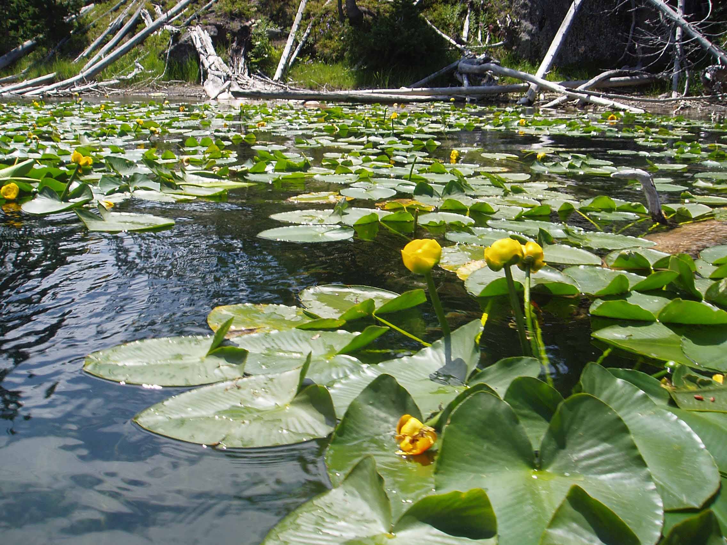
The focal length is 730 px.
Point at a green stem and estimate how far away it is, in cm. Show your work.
Location: (517, 311)
Endpoints: (507, 266), (526, 354)
Size in pixels = √((526 - 507)² + (354 - 266)²) = 90 px
Physical size ≈ 13.4 cm
Depth = focal length · physical size / size in pixels = 730 · 13.4 / 90 = 108.7 cm
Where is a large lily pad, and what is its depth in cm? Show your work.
Location: (244, 413)
Endpoints: (134, 418), (331, 408)
Size in pixels = √((331 - 134)² + (418 - 408)²) = 197 px
Physical size ≈ 27.6 cm
Depth = focal length · physical size / size in pixels = 730 · 27.6 / 197 = 102.3 cm
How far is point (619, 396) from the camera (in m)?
0.962
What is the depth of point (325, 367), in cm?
113.1
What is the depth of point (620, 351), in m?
1.258
